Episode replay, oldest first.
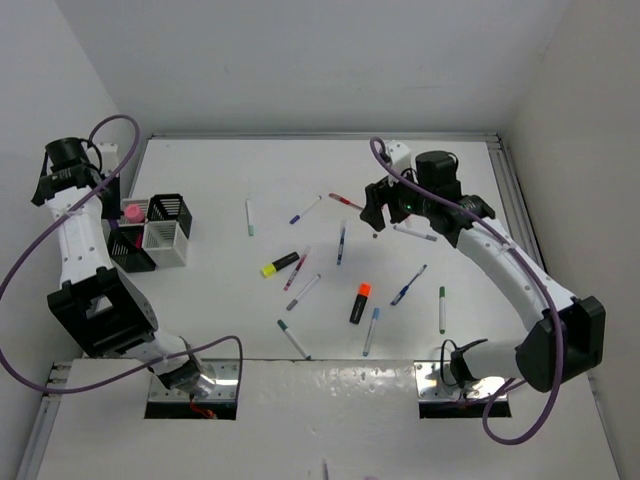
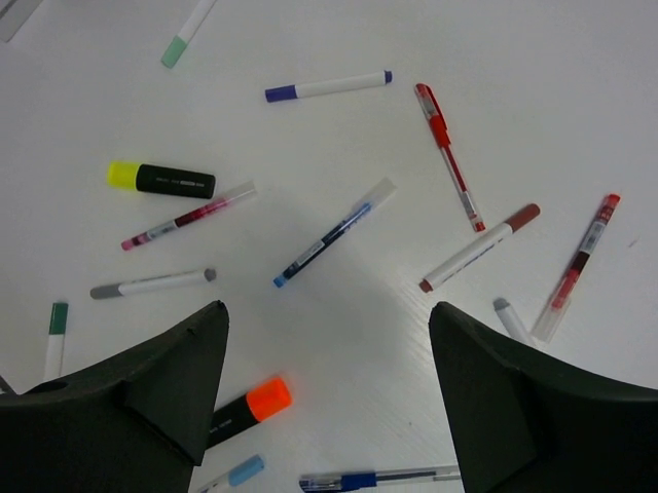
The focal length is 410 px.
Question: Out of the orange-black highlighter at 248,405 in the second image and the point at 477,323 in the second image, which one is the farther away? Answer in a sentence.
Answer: Of the orange-black highlighter at 248,405 in the second image and the point at 477,323 in the second image, the one with the larger depth is the orange-black highlighter at 248,405 in the second image.

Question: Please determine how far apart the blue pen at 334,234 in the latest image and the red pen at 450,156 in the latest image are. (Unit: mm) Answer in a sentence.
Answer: The estimated distance from the red pen at 450,156 in the latest image to the blue pen at 334,234 in the latest image is 126 millimetres.

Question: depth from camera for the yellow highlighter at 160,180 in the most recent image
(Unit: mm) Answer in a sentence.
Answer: Along the camera's viewing axis, the yellow highlighter at 160,180 in the most recent image is 382 millimetres out.

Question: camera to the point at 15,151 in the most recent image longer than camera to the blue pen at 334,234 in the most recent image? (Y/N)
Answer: Y

